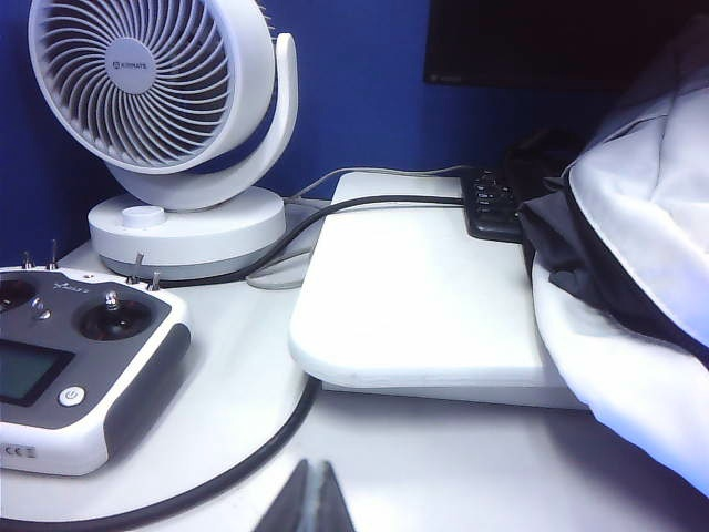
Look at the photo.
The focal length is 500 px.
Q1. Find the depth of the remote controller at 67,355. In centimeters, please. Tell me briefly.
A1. Roughly 30.7 cm from the viewpoint.

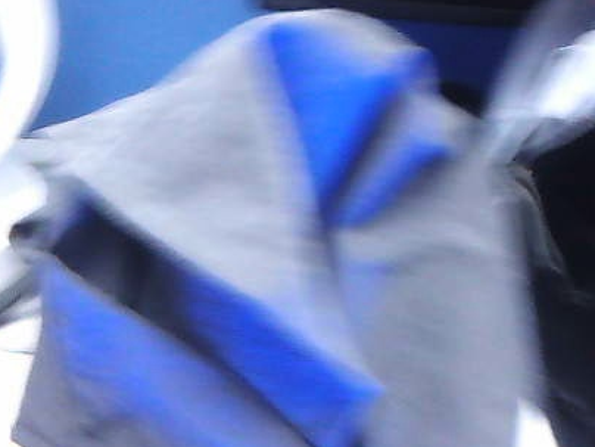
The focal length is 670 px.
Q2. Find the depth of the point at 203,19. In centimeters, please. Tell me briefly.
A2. Roughly 59.7 cm from the viewpoint.

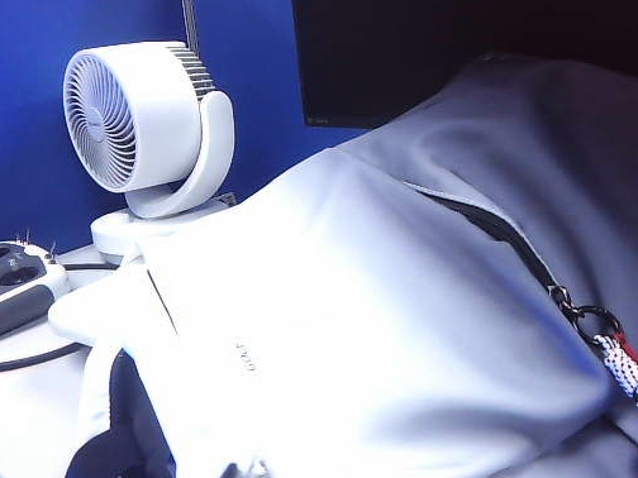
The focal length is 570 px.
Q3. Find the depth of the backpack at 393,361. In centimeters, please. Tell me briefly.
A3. Roughly 29.8 cm from the viewpoint.

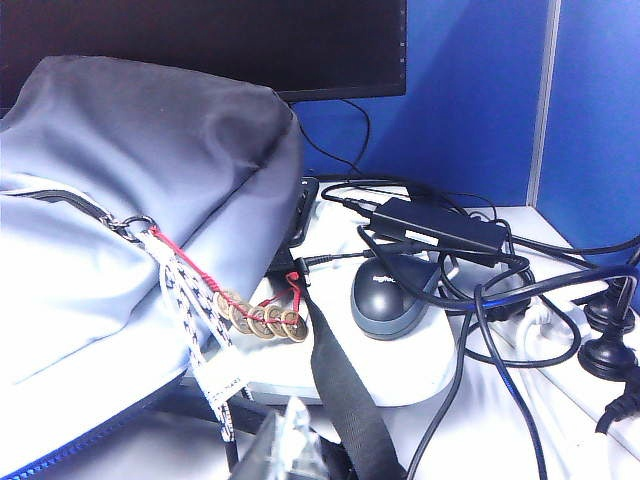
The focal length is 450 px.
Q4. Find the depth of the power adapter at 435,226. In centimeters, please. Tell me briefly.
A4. Roughly 44.8 cm from the viewpoint.

